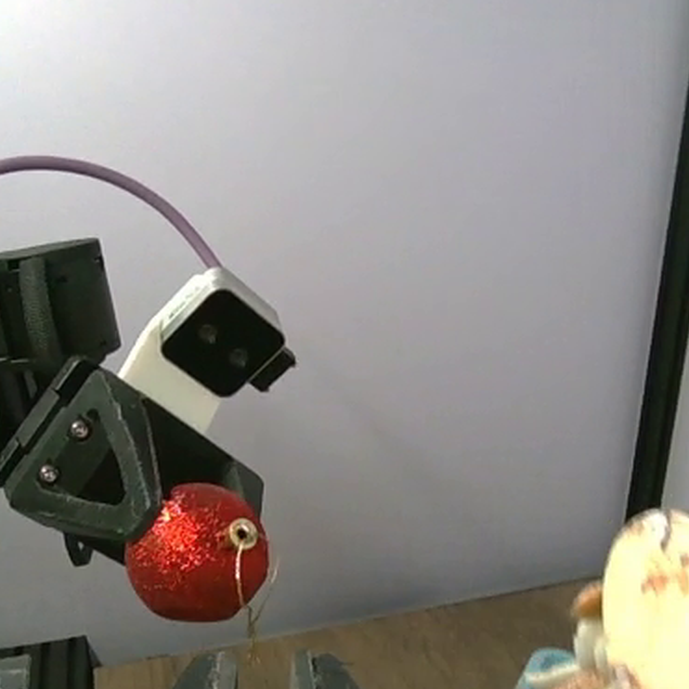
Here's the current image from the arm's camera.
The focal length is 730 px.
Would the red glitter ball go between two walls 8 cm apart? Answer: Yes.
